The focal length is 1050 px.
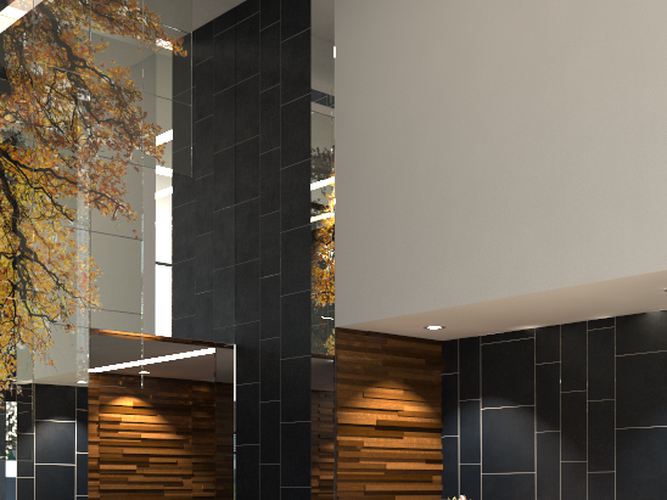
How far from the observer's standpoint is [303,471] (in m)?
8.77

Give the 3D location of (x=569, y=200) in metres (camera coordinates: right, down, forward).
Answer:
(1.55, -0.30, 7.24)

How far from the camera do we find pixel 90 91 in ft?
26.5

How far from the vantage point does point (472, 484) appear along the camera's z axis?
9.04 m

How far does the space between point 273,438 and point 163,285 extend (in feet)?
5.42

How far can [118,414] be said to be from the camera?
1207cm

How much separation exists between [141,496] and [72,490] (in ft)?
12.6

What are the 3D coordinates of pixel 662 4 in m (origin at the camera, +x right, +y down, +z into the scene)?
(2.01, -1.45, 6.98)

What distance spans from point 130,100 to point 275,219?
5.93ft

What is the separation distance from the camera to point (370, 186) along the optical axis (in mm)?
8685

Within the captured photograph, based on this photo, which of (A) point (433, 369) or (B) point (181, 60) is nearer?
(B) point (181, 60)

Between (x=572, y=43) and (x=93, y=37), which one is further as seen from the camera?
(x=93, y=37)

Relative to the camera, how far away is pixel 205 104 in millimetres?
9983

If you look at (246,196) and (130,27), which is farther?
(246,196)

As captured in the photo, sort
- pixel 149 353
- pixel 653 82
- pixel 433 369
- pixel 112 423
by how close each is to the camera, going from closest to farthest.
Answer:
pixel 653 82, pixel 433 369, pixel 149 353, pixel 112 423

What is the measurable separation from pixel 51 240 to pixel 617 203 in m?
3.88

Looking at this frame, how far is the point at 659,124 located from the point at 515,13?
1.52 meters

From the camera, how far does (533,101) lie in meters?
7.60

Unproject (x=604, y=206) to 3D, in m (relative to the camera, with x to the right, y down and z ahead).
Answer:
(1.73, -0.26, 7.02)

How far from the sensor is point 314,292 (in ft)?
29.6

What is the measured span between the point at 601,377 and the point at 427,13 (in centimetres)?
307

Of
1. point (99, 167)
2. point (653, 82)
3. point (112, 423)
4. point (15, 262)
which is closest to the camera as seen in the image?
point (653, 82)

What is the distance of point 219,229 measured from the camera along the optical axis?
9.84m
